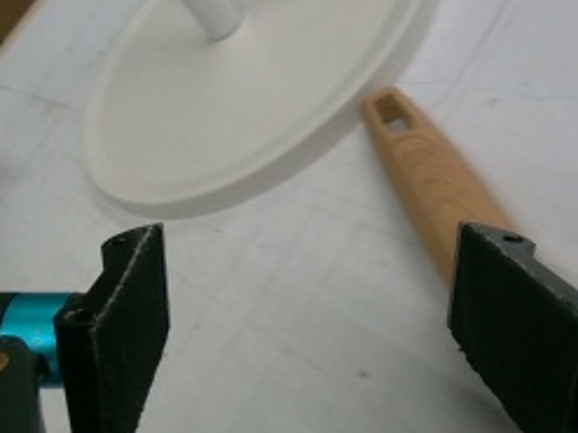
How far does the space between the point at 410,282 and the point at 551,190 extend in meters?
0.046

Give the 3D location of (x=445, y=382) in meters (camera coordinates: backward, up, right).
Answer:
(-0.133, -0.043, 0.041)

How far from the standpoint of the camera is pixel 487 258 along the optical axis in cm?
8.8

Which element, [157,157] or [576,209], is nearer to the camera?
[576,209]

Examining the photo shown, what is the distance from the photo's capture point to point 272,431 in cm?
15.1

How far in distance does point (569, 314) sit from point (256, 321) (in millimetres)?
118

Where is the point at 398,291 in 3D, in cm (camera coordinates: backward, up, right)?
(-15.3, -2.2, 3.3)

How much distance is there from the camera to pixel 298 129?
195 millimetres

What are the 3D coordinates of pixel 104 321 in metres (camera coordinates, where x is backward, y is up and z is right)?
(-0.069, -0.015, -0.026)

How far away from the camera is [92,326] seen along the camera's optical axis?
0.066m

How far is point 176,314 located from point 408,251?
0.304ft

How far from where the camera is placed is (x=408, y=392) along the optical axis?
0.449ft

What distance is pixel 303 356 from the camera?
0.158 m

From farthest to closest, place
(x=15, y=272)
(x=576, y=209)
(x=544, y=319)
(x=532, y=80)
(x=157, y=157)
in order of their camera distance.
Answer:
(x=15, y=272) → (x=157, y=157) → (x=532, y=80) → (x=576, y=209) → (x=544, y=319)

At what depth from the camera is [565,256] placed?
0.444 feet

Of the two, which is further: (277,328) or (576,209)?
(277,328)

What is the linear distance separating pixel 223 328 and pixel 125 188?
0.096 metres

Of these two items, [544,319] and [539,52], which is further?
[539,52]

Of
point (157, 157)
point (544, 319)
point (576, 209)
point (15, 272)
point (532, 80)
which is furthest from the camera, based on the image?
point (15, 272)

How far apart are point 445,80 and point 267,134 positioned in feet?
0.222

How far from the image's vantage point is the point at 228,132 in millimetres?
217

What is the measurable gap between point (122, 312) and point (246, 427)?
0.096 meters

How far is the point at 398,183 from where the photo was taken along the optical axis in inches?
6.25
